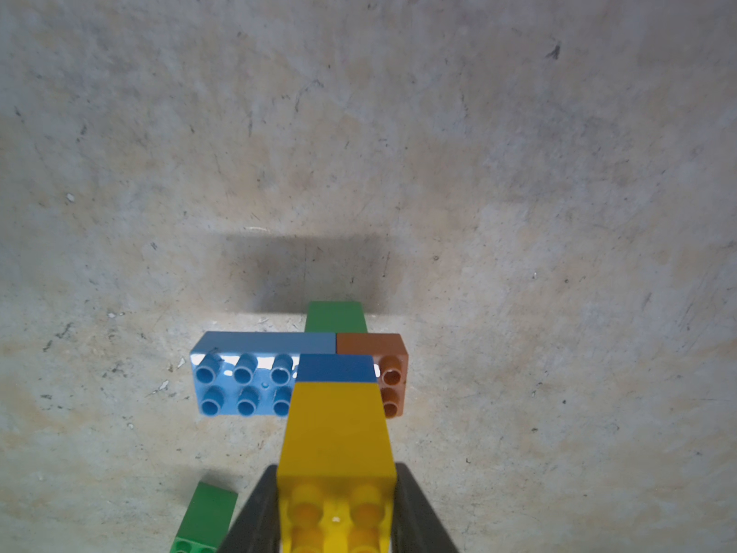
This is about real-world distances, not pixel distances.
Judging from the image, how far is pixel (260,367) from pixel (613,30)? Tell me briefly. From pixel (260,367) to pixel (613,30) it is 9 inches.
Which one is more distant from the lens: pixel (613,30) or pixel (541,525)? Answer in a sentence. Given pixel (613,30) and pixel (541,525), the farther one from the lens is pixel (541,525).
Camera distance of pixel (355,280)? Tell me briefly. The range from the camera to pixel (355,280) is 7 inches.
